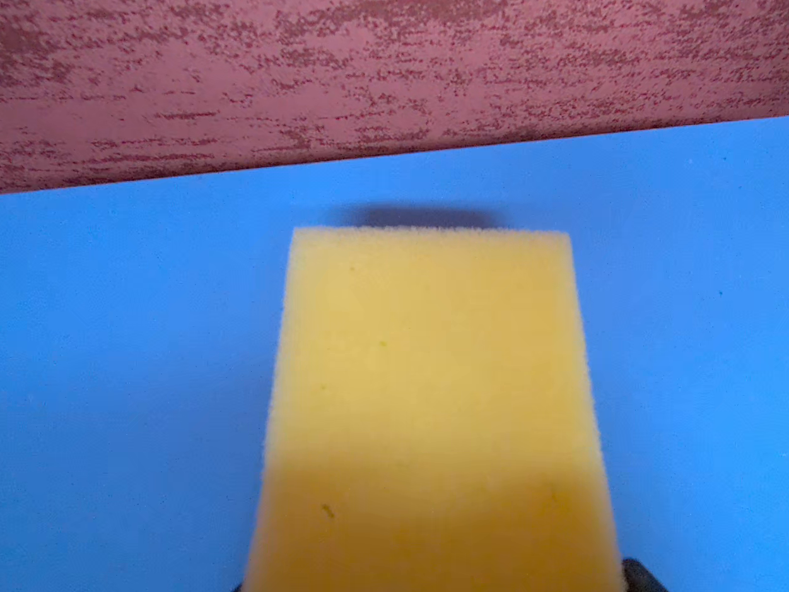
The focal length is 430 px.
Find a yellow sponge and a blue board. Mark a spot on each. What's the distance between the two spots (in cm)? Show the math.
Yellow sponge: at (429, 394), depth ≈ 9.0 cm
Blue board: at (41, 394), depth ≈ 11.8 cm
Difference across the image ≈ 10.8 cm
Depth difference = 11.8 - 9.0 = 2.8 cm
Distance = √(difference across the image² + depth difference²) = √(10.8² + 2.8²) = 11.2 cm
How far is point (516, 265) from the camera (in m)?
0.105
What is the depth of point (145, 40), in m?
0.236
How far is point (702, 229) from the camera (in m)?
0.151
